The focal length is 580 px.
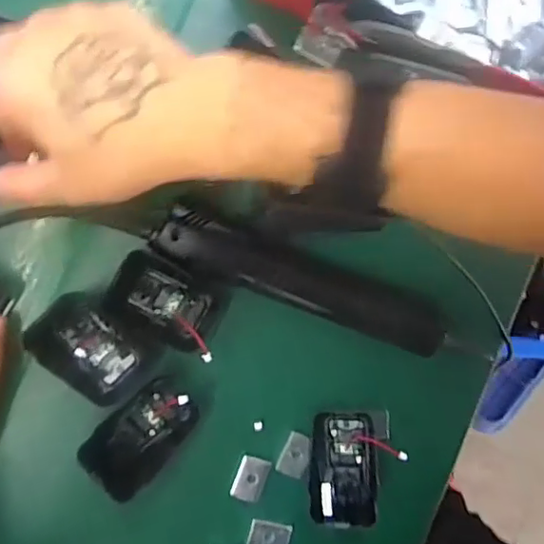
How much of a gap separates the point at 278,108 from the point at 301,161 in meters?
0.024

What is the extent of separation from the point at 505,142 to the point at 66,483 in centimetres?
34.9

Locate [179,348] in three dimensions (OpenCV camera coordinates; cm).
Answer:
(-5.9, 4.9, 37.6)

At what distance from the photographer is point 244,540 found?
394mm

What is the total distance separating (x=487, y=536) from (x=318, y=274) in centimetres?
34.8

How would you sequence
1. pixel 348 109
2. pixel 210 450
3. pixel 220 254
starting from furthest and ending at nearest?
1. pixel 210 450
2. pixel 220 254
3. pixel 348 109

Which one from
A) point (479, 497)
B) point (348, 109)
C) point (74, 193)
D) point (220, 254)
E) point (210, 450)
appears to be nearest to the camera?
point (348, 109)

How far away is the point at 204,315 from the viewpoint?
0.374 metres

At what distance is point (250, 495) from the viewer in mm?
394

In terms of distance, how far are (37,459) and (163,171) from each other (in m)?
0.250

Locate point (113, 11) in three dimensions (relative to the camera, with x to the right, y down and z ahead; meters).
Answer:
(-0.073, -0.120, 0.262)

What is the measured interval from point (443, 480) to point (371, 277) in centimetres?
16.2

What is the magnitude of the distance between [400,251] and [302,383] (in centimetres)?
11.2

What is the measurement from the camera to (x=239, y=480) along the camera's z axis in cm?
39.2

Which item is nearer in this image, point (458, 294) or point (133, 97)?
point (133, 97)

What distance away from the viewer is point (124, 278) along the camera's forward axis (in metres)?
0.338

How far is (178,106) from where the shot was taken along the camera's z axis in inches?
9.65

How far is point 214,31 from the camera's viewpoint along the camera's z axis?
1.270 feet

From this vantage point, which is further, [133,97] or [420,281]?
[420,281]

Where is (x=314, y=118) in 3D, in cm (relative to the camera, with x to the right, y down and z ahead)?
(1.8, -6.6, 24.5)

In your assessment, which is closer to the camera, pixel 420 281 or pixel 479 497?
pixel 420 281

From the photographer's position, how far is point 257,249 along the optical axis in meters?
0.356

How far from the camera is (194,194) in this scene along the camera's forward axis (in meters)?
0.347
